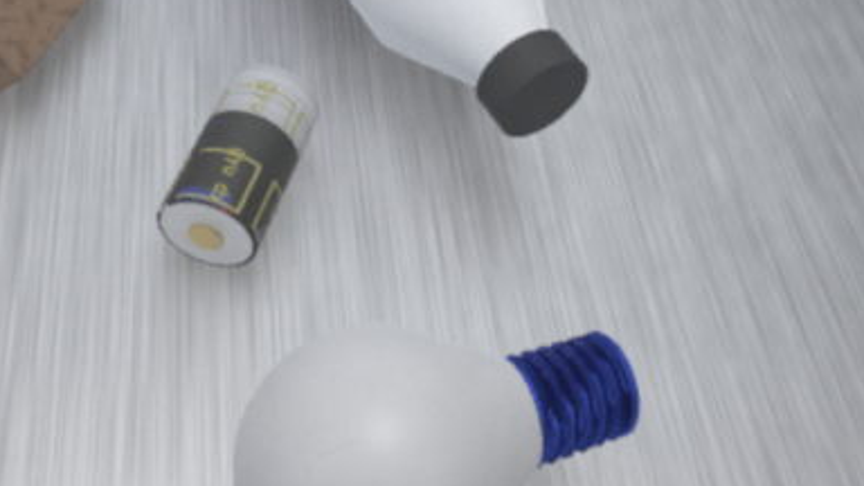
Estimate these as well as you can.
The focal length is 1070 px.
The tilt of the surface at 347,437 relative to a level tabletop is 23 degrees.
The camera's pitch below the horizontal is 53 degrees.
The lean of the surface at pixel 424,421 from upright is 74 degrees.
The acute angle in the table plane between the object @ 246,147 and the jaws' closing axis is 79 degrees.
